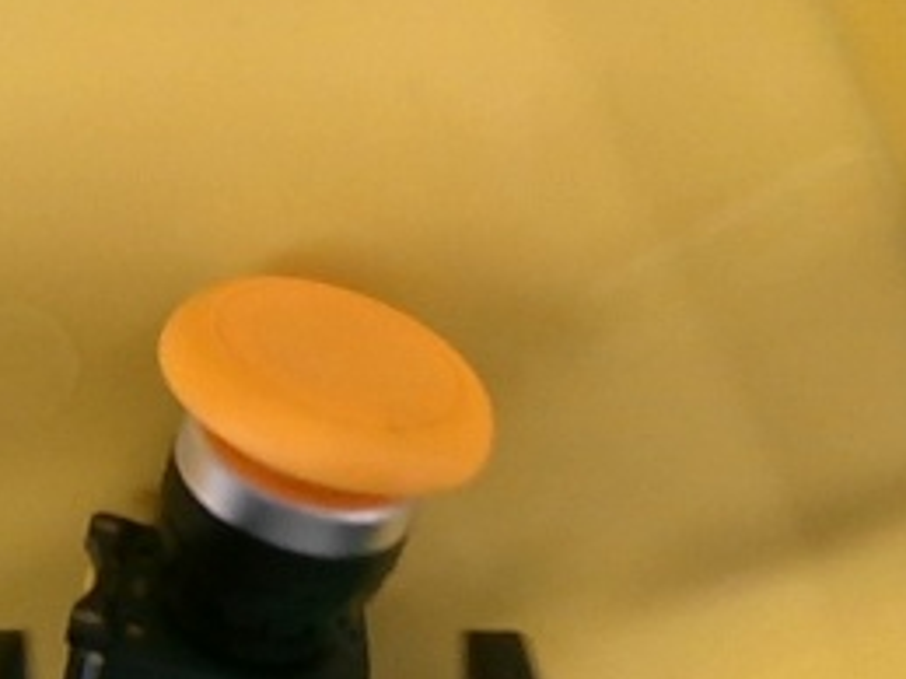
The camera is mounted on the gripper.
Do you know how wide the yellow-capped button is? 0.038 m
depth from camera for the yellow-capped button 0.146 m
